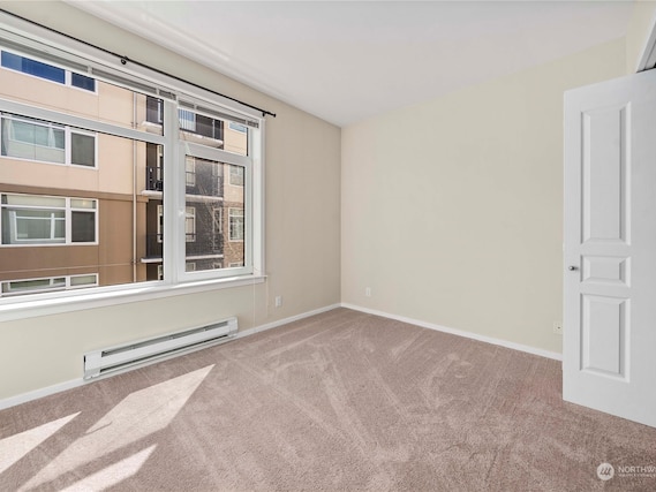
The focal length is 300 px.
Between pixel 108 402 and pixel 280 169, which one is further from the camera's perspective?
pixel 280 169

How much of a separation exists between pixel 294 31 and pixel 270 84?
3.12ft

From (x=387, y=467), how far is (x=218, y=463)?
851mm

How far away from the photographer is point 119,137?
2.49 m

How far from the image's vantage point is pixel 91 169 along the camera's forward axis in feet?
7.73

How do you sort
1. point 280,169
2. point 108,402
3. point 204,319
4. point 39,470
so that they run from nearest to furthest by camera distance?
point 39,470 → point 108,402 → point 204,319 → point 280,169

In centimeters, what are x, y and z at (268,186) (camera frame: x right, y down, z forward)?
(-72, -71, 356)

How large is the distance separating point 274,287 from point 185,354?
1.24 metres

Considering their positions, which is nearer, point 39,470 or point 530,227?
point 39,470

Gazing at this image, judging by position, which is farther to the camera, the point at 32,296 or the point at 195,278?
the point at 195,278

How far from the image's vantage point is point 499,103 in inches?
126

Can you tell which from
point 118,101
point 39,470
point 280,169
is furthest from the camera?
point 280,169

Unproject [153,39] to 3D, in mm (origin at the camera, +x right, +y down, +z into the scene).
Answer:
(-1484, -1753, 2495)

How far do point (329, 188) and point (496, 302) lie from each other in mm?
2542

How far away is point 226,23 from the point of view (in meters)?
2.28

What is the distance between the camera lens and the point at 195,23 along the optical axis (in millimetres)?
2289

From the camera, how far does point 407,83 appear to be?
130 inches

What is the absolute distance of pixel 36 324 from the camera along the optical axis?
2007 mm

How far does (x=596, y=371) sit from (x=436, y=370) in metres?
1.03

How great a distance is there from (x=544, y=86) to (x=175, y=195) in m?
3.61

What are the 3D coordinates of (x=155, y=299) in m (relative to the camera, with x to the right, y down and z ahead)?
(-1.55, 0.47, 2.61)

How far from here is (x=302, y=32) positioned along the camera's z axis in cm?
241

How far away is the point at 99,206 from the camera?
94.8 inches
